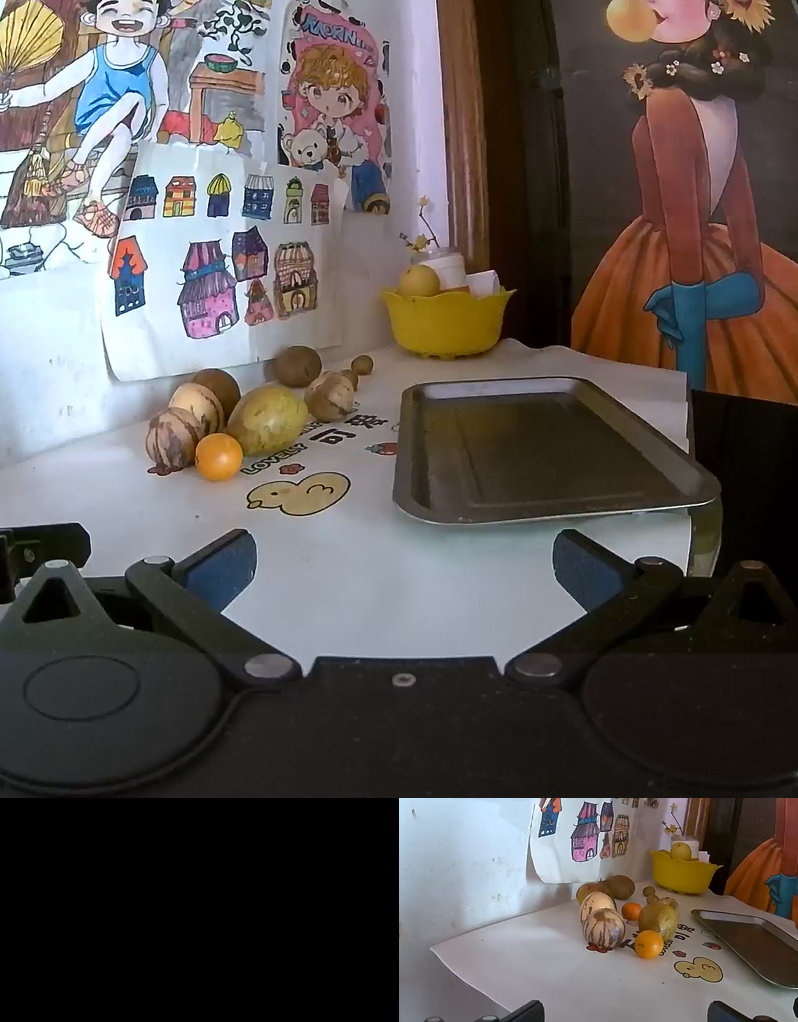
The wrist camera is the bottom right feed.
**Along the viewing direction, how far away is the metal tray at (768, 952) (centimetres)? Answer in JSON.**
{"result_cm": 39.0}

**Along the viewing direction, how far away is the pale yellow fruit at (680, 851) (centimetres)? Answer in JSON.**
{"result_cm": 60.9}

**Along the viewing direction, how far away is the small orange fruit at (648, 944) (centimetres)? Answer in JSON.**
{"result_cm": 29.1}

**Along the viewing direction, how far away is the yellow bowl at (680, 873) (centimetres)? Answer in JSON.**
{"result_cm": 64.4}

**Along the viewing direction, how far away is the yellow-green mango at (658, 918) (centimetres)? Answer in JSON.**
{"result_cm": 32.3}

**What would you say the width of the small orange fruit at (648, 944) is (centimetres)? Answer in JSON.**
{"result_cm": 3.3}

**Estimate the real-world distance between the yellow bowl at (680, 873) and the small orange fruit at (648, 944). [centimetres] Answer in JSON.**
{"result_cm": 41.5}

